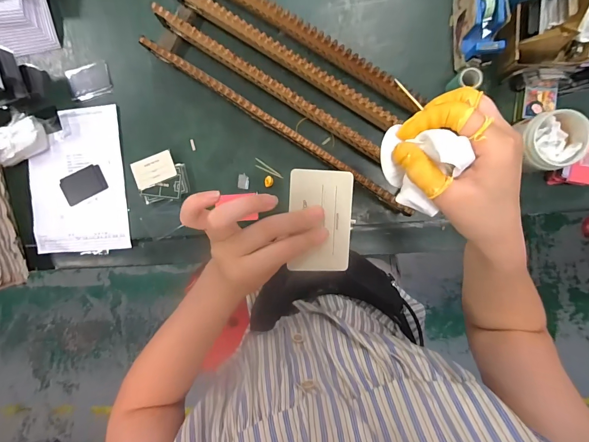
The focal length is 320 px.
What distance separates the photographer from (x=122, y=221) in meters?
0.668

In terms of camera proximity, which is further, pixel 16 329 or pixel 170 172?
pixel 16 329

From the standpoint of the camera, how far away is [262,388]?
0.291 meters

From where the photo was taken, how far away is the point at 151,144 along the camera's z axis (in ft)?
2.129

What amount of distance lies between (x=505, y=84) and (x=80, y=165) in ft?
2.817

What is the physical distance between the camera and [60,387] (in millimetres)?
1502

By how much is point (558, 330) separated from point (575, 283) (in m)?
0.213

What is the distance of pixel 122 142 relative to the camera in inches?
25.89

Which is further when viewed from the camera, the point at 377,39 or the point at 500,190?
the point at 377,39

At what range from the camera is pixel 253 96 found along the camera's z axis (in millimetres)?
623

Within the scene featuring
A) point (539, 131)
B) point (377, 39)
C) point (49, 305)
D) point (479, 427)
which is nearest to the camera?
point (479, 427)

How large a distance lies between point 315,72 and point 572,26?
16.45 inches

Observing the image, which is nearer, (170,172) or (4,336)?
(170,172)

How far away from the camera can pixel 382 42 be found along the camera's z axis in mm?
618

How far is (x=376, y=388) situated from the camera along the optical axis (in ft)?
0.872

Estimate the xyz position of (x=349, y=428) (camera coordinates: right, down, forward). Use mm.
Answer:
(42, 157, 245)

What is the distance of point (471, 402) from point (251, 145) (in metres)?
0.531

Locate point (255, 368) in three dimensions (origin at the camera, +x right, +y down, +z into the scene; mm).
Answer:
(-38, 142, 313)

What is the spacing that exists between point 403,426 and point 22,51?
0.888 meters

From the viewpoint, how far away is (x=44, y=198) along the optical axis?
67.6 centimetres

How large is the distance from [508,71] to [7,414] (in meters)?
2.393

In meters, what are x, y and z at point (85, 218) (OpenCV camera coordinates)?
(-0.435, -0.005, 0.673)

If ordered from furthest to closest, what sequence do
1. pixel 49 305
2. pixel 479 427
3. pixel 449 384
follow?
1. pixel 49 305
2. pixel 449 384
3. pixel 479 427
